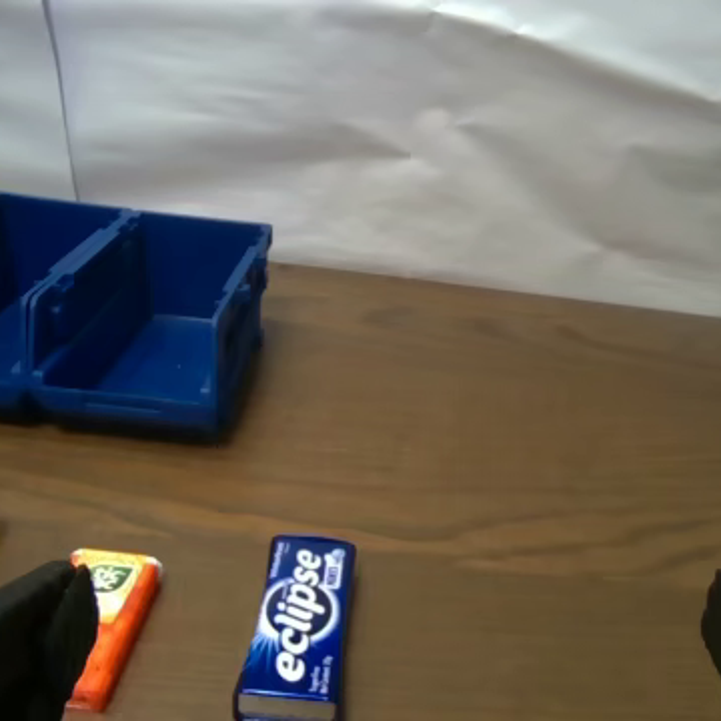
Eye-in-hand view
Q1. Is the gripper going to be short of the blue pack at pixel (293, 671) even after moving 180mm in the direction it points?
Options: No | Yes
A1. No

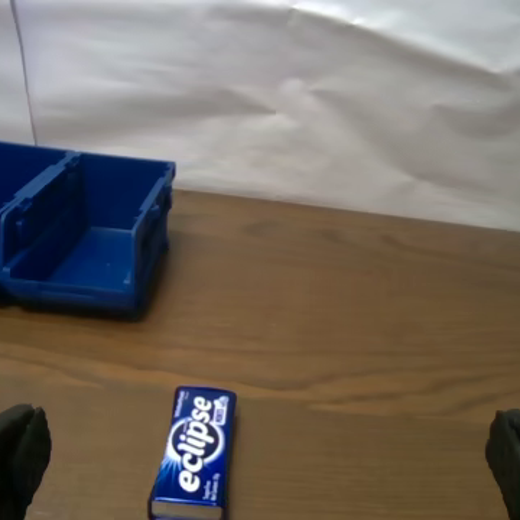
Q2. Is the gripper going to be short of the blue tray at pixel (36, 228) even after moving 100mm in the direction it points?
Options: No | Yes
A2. Yes

